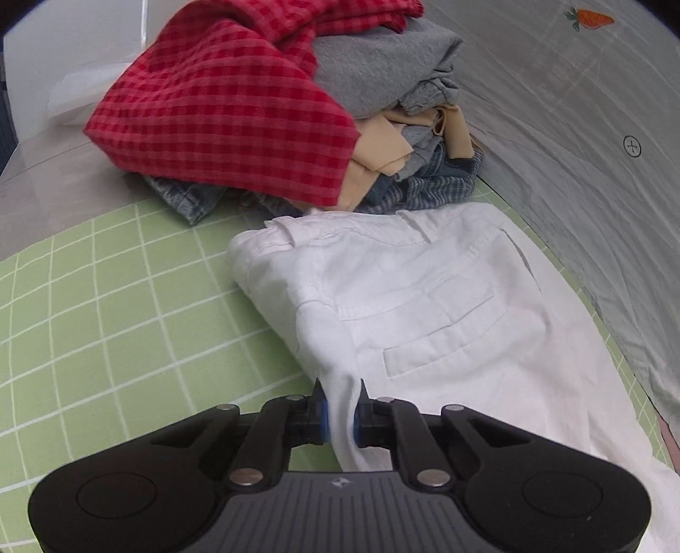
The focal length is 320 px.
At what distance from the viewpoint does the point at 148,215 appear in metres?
0.24

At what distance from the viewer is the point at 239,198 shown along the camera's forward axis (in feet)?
0.89

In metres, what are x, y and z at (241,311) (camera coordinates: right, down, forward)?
(-0.071, 0.004, 0.216)

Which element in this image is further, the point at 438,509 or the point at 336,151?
the point at 336,151

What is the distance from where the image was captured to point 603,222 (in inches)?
12.47

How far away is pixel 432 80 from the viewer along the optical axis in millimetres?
234

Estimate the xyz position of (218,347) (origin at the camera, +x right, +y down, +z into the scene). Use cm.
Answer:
(-8.2, 2.7, 19.6)

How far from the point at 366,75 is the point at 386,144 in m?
0.06

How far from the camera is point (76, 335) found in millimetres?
167

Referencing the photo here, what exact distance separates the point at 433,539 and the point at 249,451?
4.7 cm

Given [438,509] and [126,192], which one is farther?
[126,192]

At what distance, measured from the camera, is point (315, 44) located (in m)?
0.19

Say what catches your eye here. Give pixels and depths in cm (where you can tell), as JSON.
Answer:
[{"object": "tabletop", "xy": [47, 192]}, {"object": "white trousers", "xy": [425, 306]}, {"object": "green grid mat", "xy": [106, 319], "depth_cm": 18.1}, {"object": "sheet", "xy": [574, 128], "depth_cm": 30.3}]

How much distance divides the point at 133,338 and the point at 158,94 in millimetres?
199

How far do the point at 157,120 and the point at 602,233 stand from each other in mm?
533

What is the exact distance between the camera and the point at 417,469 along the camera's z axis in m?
0.06

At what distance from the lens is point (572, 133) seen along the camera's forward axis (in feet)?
1.01
